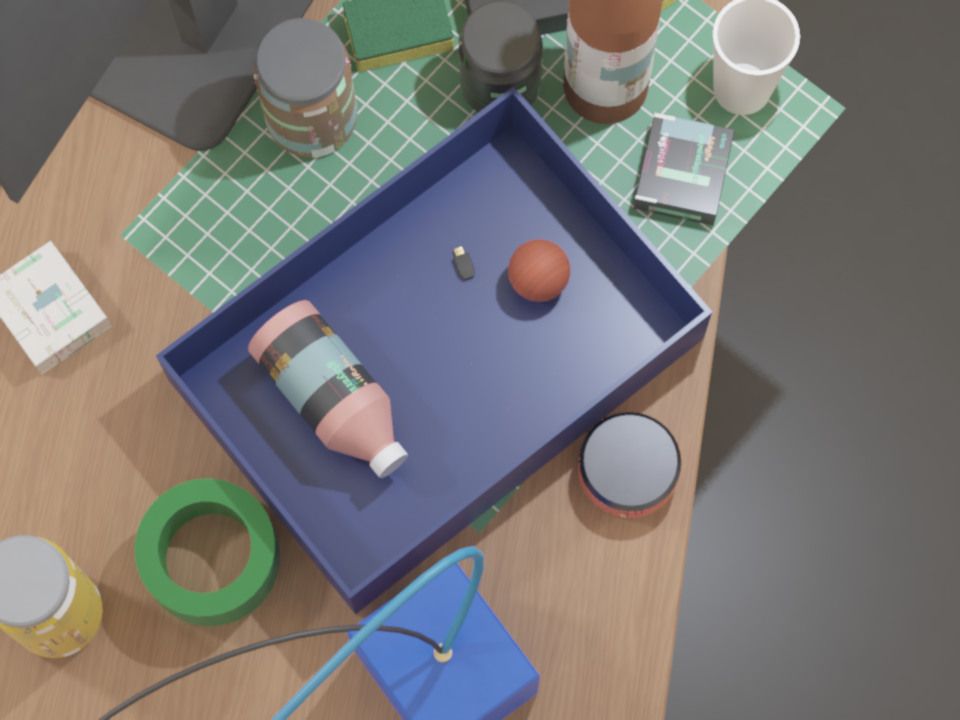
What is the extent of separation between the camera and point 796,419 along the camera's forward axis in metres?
2.595

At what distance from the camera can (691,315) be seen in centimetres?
185.6

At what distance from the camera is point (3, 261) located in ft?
6.269

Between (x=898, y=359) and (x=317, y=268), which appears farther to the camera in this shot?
(x=898, y=359)

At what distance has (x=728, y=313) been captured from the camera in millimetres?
2633

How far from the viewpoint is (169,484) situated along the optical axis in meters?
1.853

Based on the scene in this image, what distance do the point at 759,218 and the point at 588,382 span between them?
85.4 centimetres

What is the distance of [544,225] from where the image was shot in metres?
1.913

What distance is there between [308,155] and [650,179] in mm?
300

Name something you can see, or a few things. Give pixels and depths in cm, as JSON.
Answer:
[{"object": "bottle", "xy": [328, 386], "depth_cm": 180.5}]

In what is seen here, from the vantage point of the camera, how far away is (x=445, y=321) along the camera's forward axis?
6.197 feet

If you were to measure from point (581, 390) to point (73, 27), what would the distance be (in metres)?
0.518

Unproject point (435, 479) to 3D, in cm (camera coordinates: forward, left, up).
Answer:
(184.9, 3.7, -10.1)

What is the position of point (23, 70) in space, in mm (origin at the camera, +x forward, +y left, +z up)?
(1675, 348, 221)

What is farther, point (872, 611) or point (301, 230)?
point (872, 611)

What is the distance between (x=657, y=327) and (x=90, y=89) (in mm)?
518

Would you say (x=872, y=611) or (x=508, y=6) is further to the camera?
(x=872, y=611)

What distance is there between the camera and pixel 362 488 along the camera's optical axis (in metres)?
1.847
